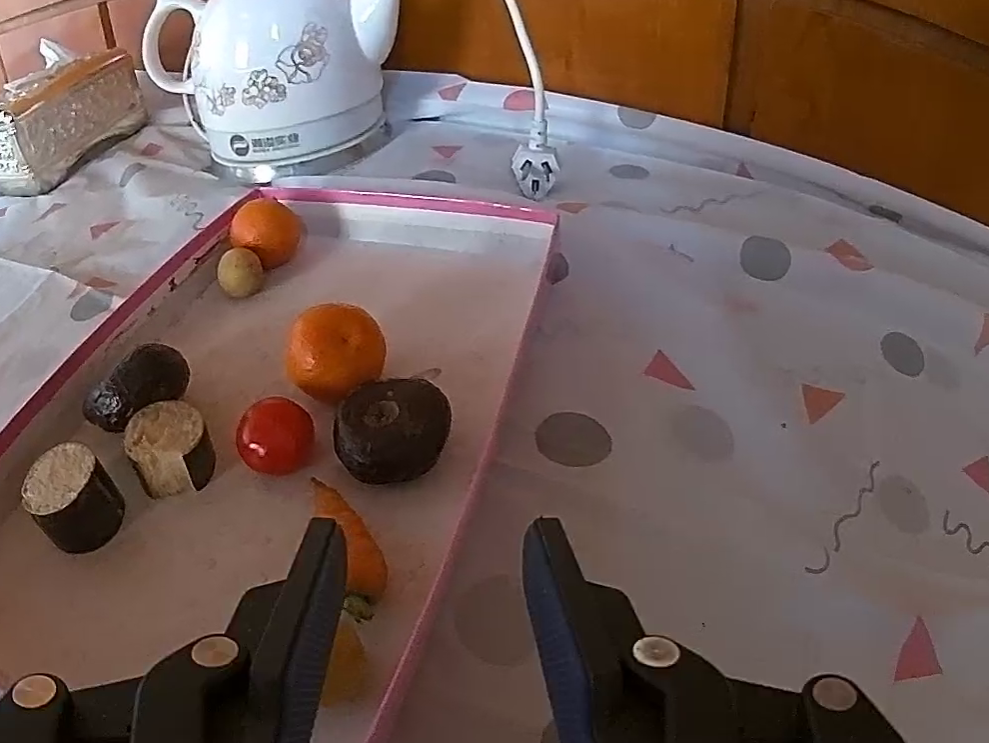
Q: First claim: the white floral kettle is not nearer the camera than the red tomato at (275, 435). Second claim: the red tomato at (275, 435) is not nearer the camera than the white floral kettle. Which is accurate, the second claim or the first claim?
A: the first claim
Q: Which of the white floral kettle or the red tomato at (275, 435) could a straight wire from the camera reach only using the longer length?
A: the white floral kettle
Q: After spinning the image a half circle, would the white floral kettle lie right or left of centre?
A: right
Q: If every pixel's x were replaced by width minus x, which side would the red tomato at (275, 435) land on, left or right?
A: right
